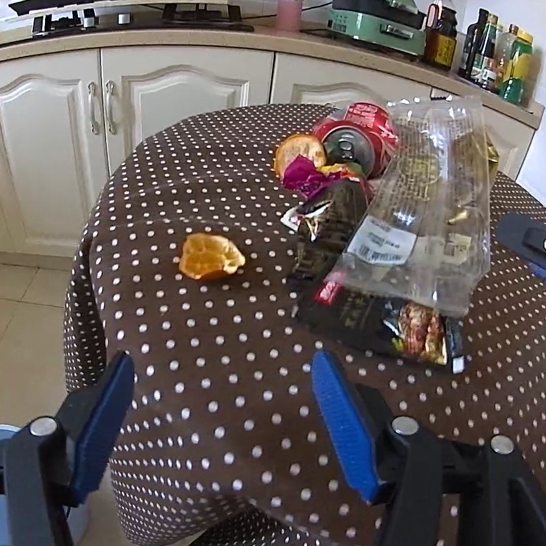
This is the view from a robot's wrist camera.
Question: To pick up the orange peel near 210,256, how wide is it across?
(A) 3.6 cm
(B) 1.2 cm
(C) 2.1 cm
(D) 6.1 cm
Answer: A

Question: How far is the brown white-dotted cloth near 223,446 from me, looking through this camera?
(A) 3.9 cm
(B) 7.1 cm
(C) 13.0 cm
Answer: C

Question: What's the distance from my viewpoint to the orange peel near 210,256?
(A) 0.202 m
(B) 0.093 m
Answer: A

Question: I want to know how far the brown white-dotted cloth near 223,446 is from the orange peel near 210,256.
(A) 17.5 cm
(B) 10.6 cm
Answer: B

